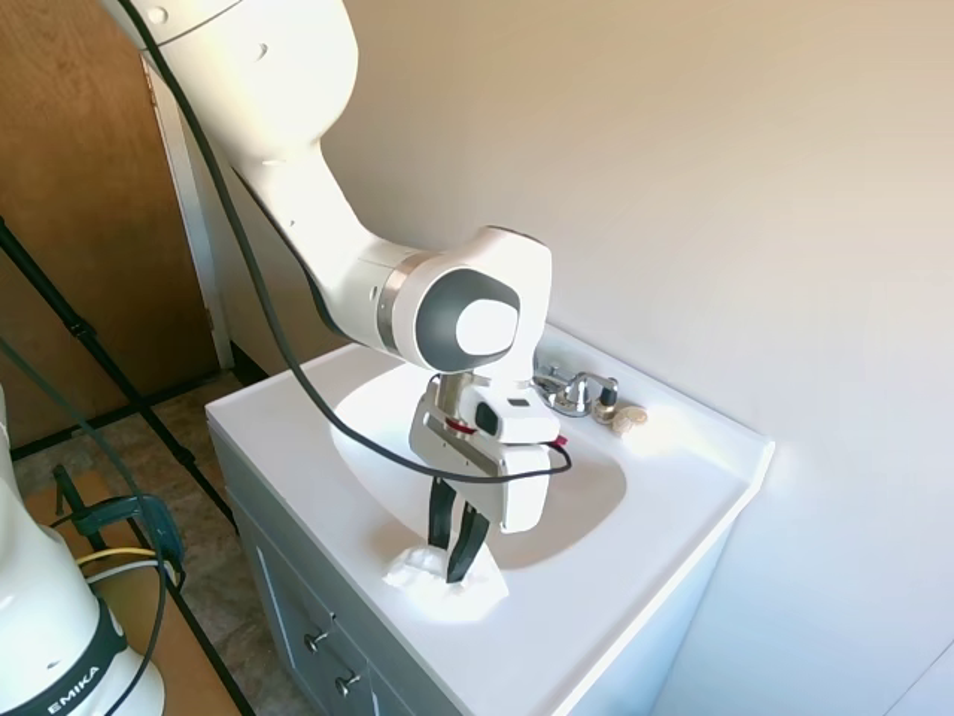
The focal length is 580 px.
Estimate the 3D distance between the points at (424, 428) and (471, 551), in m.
0.137
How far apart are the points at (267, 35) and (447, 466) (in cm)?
40.7
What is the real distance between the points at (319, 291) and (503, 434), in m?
0.201
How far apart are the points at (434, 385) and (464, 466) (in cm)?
11.9
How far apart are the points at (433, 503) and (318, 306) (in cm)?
24.2
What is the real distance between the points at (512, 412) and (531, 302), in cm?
9.9
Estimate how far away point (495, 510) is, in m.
0.508
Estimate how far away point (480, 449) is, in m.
0.539
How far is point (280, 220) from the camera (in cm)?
44.4
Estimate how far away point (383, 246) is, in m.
0.501
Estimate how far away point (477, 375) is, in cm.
52.6
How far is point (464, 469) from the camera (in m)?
0.555
